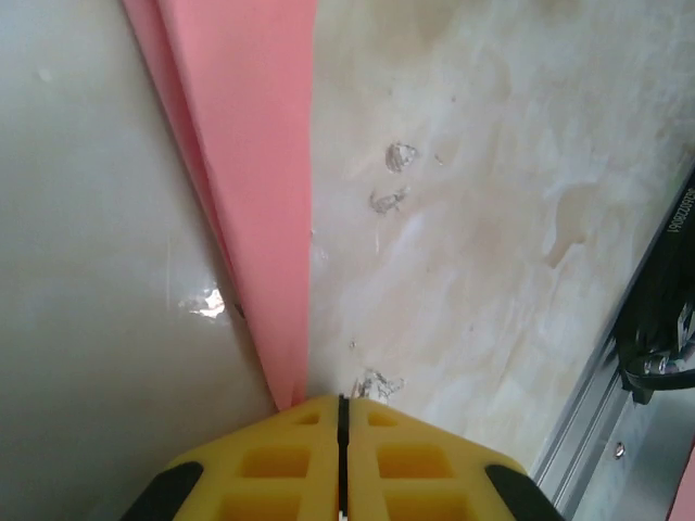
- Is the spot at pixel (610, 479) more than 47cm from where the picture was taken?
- no
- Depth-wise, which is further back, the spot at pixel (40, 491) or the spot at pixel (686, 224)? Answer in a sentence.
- The spot at pixel (686, 224) is the more distant one.
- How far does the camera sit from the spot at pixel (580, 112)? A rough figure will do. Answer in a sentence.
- Its depth is about 15cm.
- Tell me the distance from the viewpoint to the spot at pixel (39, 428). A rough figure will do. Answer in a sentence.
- It's 6cm away.
